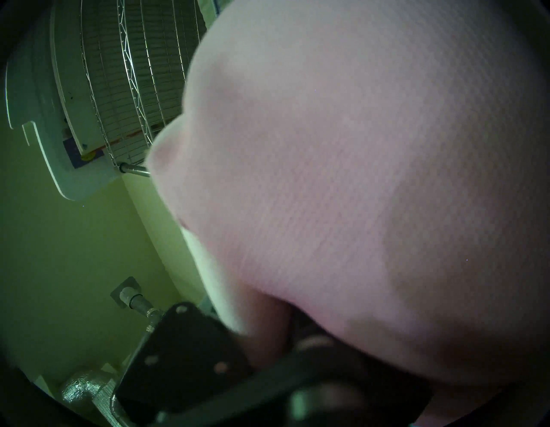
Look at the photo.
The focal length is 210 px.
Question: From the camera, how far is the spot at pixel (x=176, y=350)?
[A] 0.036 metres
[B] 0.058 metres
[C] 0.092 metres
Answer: [B] 0.058 metres

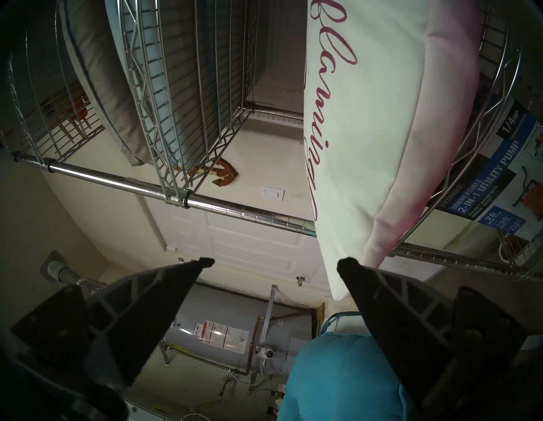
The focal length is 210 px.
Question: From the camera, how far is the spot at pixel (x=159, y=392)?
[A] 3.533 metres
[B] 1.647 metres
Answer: [B] 1.647 metres

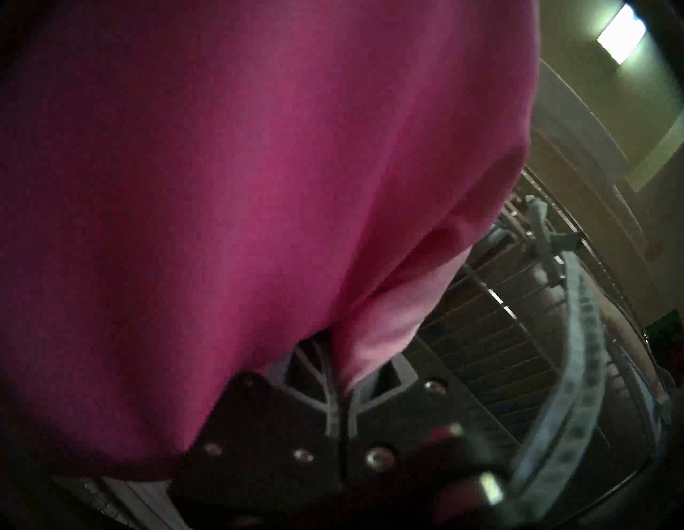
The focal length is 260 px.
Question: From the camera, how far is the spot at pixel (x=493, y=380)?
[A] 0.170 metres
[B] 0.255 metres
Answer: [B] 0.255 metres

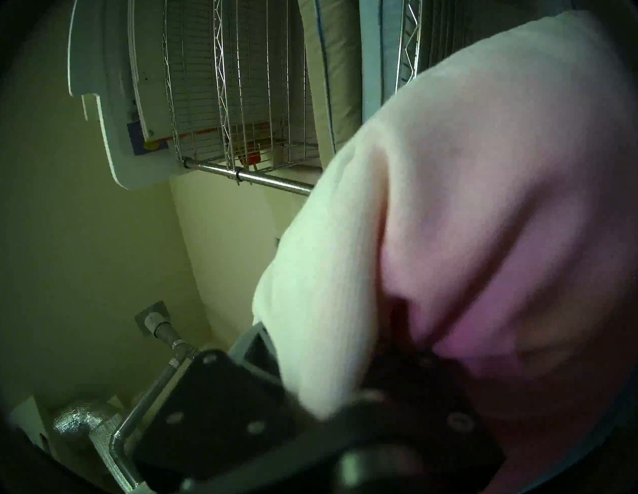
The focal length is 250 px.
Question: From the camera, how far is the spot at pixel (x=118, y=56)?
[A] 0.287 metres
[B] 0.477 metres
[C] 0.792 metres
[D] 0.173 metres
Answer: [B] 0.477 metres

